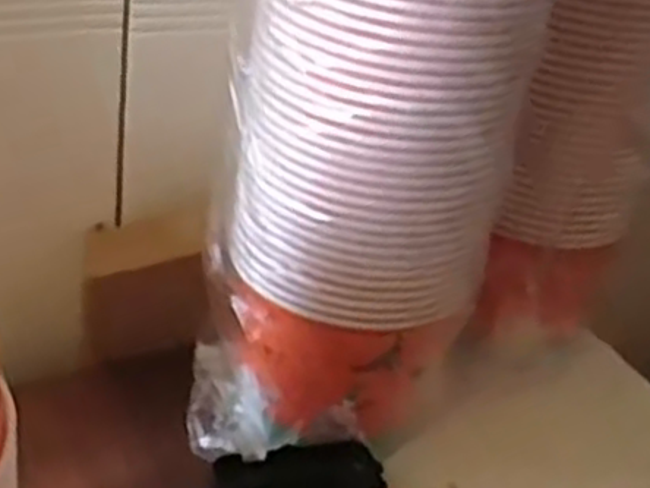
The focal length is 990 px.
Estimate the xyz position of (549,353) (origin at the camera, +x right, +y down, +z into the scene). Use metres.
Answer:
(0.179, 0.087, 0.792)

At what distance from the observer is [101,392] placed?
740mm

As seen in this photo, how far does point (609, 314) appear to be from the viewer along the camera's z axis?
181.6 cm

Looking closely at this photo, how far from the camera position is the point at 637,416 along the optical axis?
809 millimetres

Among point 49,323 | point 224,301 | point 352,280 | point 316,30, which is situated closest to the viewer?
point 316,30

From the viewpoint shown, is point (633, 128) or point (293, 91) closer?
point (293, 91)

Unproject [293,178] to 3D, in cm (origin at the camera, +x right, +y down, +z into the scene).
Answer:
(-1.8, -3.9, 57.7)

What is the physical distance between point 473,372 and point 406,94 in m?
0.294

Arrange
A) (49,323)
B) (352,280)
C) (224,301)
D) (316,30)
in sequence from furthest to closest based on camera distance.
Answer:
1. (49,323)
2. (224,301)
3. (352,280)
4. (316,30)

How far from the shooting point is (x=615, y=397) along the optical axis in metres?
0.818

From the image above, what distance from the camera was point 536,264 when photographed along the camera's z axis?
2.410 feet

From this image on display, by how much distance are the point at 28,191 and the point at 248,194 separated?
0.676 ft

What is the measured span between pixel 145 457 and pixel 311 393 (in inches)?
4.72

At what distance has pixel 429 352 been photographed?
0.668 metres

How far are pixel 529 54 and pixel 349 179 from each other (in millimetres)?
124

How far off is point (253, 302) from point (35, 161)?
21.0 cm

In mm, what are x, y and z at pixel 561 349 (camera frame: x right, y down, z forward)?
(191, 85, 804)

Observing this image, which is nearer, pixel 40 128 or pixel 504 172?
pixel 504 172

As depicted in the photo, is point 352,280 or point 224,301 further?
point 224,301

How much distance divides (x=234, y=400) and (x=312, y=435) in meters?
0.073

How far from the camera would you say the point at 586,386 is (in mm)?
807

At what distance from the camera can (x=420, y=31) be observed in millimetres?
508

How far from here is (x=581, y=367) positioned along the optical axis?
31.97 inches
